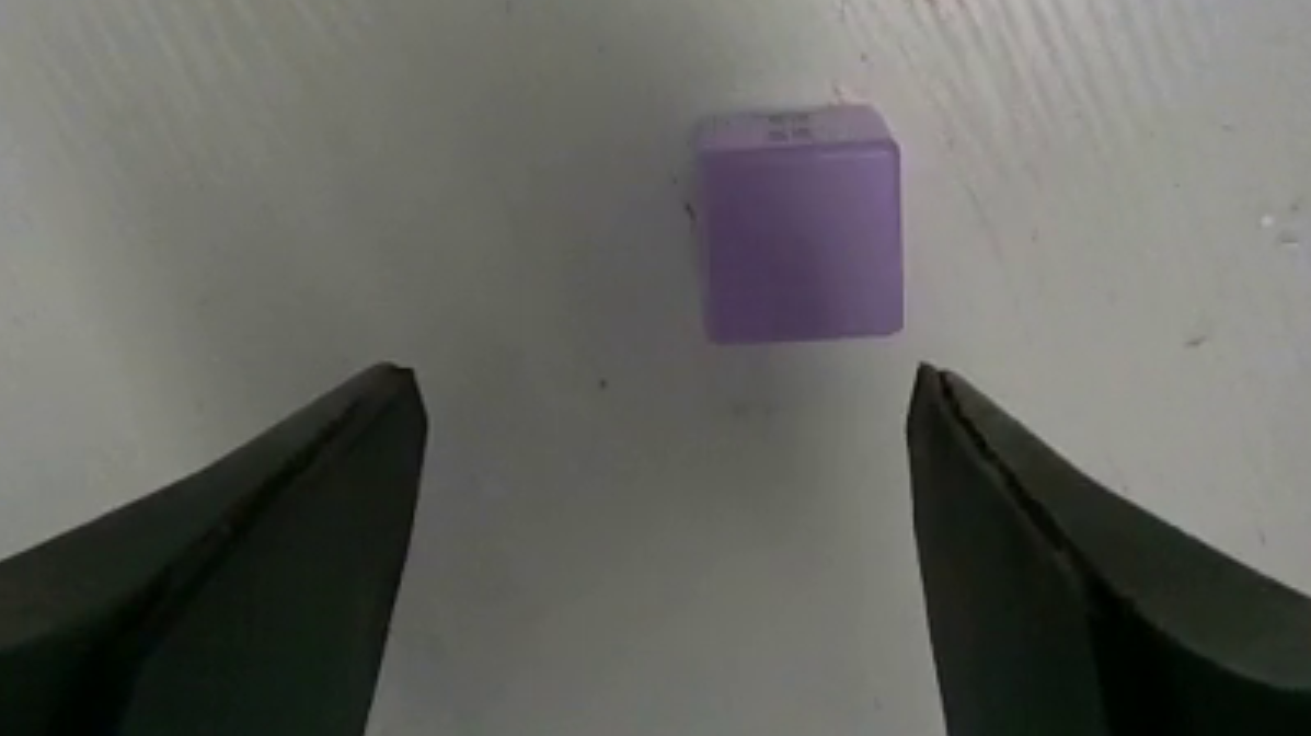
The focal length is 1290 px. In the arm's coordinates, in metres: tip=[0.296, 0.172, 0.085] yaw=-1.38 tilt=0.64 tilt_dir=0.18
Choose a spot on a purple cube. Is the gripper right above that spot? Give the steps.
Purple cube: pixel (793, 185)
Spot straight below the gripper: (678, 250)
Offset right in the picture ≈ 0.018 m
Offset up in the picture ≈ 0.017 m
Picture right, in the arm's axes = (cos(yaw), sin(yaw)) = (cos(-1.38), sin(-1.38)) = (0.190, -0.982)
Picture up, in the arm's axes = (-sin(yaw), cos(yaw)) = (0.982, 0.190)
Move = offset right * picture right + offset up * picture up = 0.018 * (0.190, -0.982) + 0.017 * (0.982, 0.190) = (0.020, -0.014) m
Goal = tip + move = (0.296, 0.172) + (0.020, -0.014) = (0.316, 0.158) m
Distance to move = sqrt(0.020^2 + (-0.014)^2) = 0.024 m
Lined up (within 0.02 m)? 0.024 >= 0.02, so no
